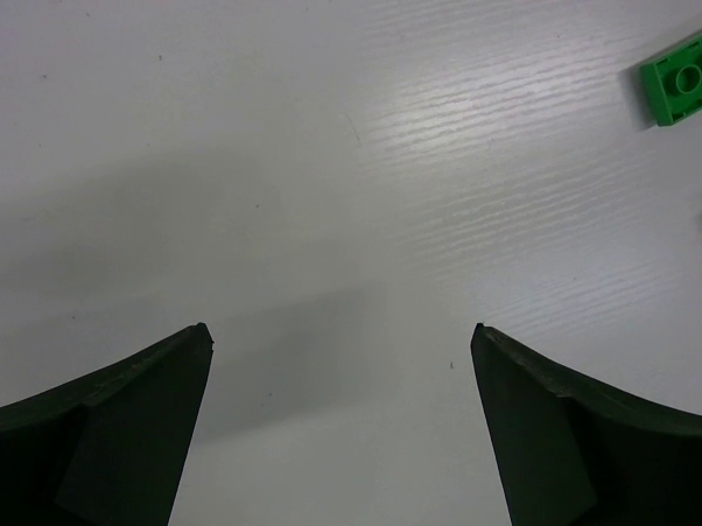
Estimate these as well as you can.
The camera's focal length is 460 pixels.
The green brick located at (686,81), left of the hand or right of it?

Right, no doubt.

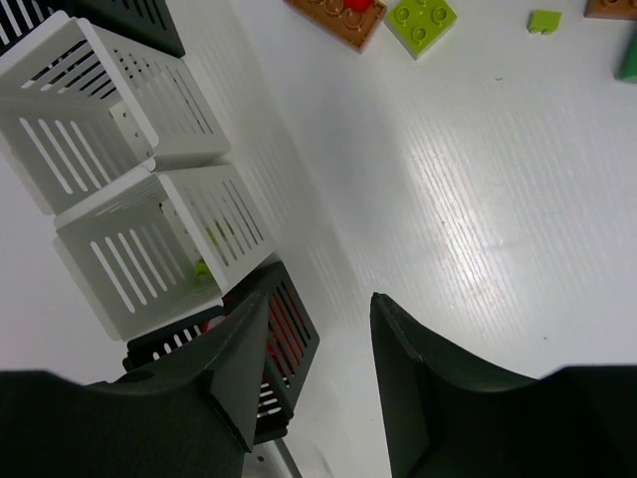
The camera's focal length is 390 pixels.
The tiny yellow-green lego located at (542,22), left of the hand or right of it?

Right, no doubt.

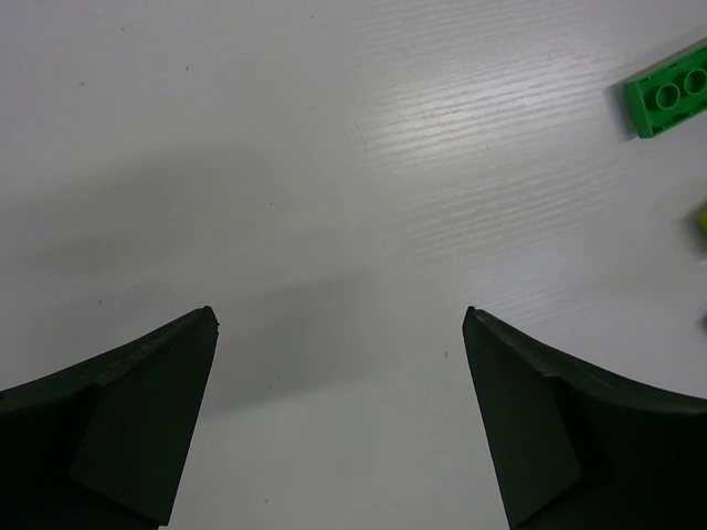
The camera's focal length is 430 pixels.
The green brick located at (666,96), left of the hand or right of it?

Right, no doubt.

